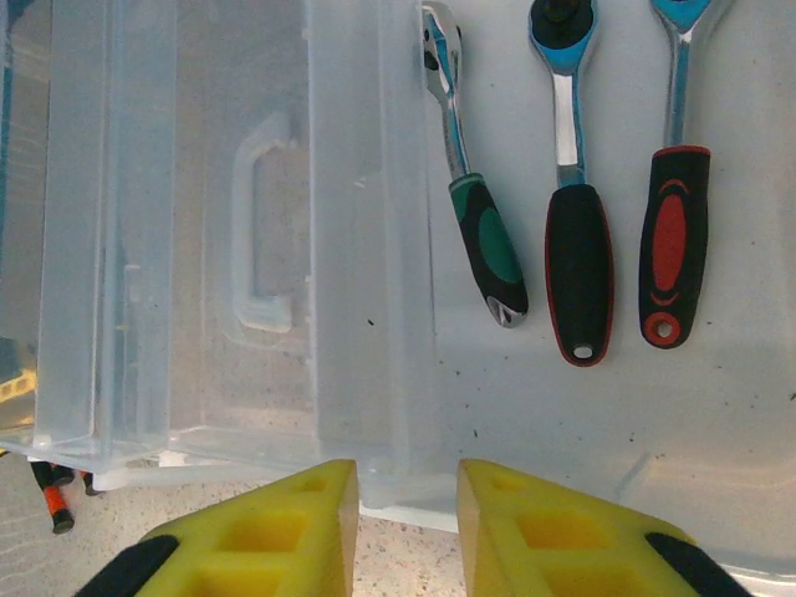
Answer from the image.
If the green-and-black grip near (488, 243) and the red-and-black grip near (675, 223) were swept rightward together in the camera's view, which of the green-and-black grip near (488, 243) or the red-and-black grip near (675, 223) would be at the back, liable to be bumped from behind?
the green-and-black grip
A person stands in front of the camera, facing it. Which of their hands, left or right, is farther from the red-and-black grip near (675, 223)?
right
